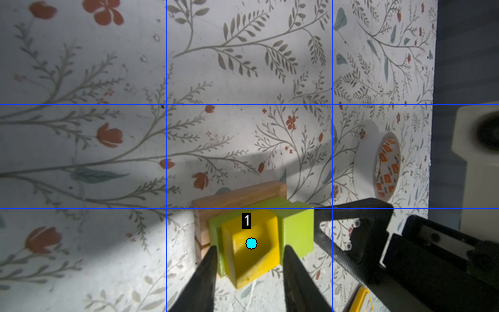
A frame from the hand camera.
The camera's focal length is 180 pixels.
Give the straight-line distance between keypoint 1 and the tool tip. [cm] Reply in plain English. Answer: Measured at the fingertips, my distance to keypoint 1 is 0.8 cm.
